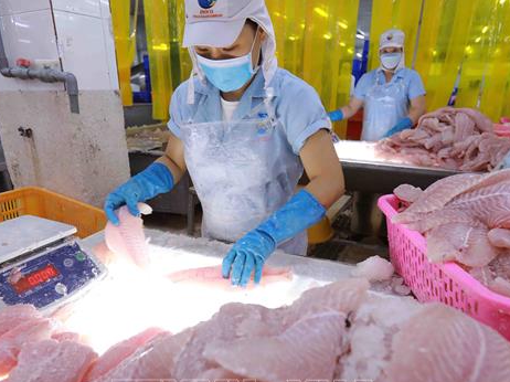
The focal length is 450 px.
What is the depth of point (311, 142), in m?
1.146
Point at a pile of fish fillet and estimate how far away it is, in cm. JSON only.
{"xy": [449, 141], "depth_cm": 204.4}
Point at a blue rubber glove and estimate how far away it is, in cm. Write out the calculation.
Location: (269, 237)
Endpoints: (224, 277), (315, 198)
Size in pixels = √((315 − 224)² + (277 − 198)²) = 121 px
True size ≈ 26.8 cm
Depth = focal length × true size / size in pixels = 450 × 26.8 / 121 = 99.7 cm
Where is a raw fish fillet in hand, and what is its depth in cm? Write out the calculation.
Location: (225, 283)
Endpoints: (168, 277), (291, 276)
Size in pixels = √((291 − 168)² + (277 − 276)²) = 123 px
True size ≈ 25.7 cm
Depth = focal length × true size / size in pixels = 450 × 25.7 / 123 = 94.0 cm
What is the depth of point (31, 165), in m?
1.428
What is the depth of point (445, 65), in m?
2.958
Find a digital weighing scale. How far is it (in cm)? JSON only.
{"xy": [8, 268], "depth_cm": 81.4}
